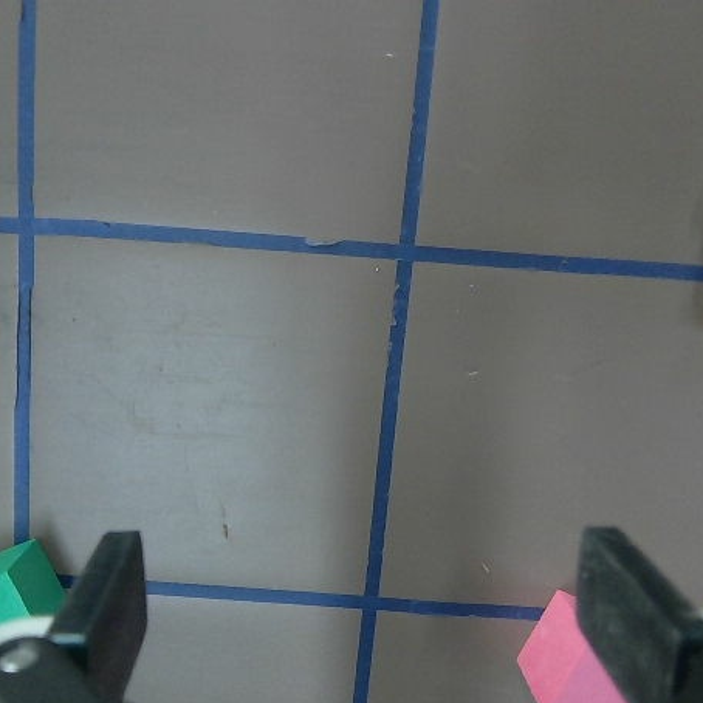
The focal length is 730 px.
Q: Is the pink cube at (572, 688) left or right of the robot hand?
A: Right.
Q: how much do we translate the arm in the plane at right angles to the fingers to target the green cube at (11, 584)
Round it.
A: Left 8 in / down 6 in.
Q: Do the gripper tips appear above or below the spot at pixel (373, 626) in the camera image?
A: Above.
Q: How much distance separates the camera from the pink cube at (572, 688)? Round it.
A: 17 in.
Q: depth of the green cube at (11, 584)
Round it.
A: 17 in.
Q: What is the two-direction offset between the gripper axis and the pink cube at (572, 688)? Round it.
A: Right 6 in / down 8 in.
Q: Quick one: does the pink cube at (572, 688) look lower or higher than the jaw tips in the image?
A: Lower.
